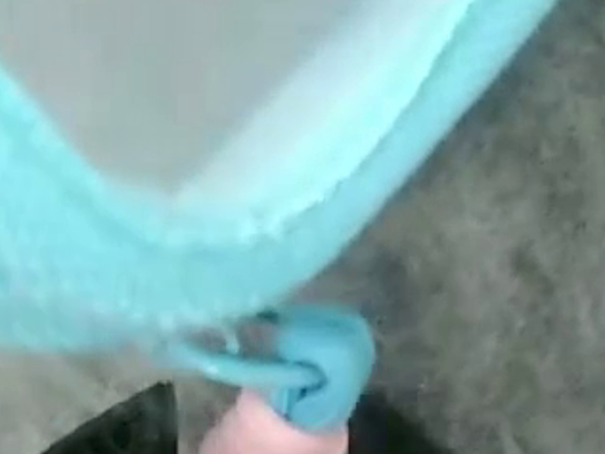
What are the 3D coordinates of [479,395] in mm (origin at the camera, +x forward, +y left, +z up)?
(141, -29, -27)

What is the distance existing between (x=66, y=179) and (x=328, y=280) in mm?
70

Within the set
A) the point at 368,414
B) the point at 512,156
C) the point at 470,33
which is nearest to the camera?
the point at 470,33

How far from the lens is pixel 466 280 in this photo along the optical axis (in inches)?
5.50

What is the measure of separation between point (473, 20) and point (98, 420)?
0.070m

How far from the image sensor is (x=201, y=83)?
13.1 centimetres

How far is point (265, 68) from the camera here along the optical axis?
0.133 metres

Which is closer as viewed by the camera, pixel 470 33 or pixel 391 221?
pixel 470 33

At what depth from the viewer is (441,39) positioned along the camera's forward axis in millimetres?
94

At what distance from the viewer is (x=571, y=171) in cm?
14.2

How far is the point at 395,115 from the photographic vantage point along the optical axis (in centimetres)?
9.3

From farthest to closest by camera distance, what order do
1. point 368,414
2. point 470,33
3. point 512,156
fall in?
1. point 512,156
2. point 368,414
3. point 470,33

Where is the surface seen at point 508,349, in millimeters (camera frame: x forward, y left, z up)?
(141, -33, -20)

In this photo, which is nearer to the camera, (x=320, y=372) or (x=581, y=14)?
(x=320, y=372)

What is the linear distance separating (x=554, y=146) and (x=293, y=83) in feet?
0.142

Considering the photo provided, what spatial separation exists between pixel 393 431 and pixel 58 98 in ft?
0.224

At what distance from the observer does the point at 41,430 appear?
12.9 centimetres

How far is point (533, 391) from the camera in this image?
0.467 ft

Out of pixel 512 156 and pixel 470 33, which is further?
pixel 512 156

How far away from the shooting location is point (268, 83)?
13.3 centimetres

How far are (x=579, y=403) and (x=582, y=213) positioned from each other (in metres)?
0.031

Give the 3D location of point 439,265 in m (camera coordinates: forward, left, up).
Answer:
(0.139, -0.022, -0.006)

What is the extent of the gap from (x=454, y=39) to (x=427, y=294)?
5.3 cm
